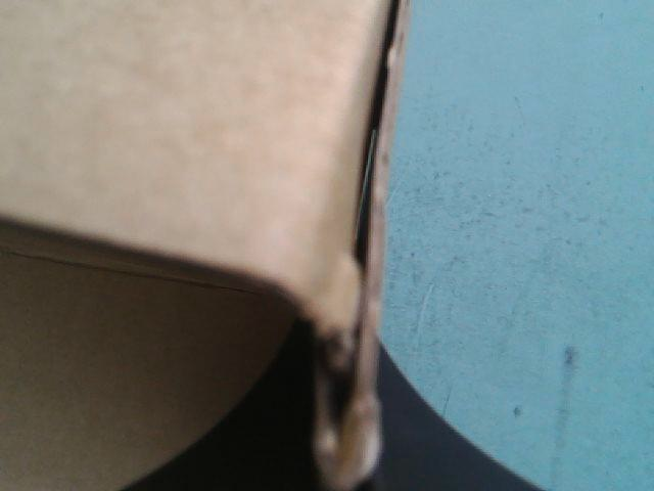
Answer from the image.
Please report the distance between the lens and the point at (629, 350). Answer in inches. The point at (629, 350) sits about 9.7 inches away.
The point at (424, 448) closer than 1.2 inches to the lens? No.
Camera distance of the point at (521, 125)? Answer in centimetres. It's roughly 29.0 centimetres from the lens.
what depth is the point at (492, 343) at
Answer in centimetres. Its depth is about 24.5 centimetres.
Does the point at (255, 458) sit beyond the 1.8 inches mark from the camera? Yes.
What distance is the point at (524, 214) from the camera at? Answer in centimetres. The camera is 27.0 centimetres from the point at (524, 214).
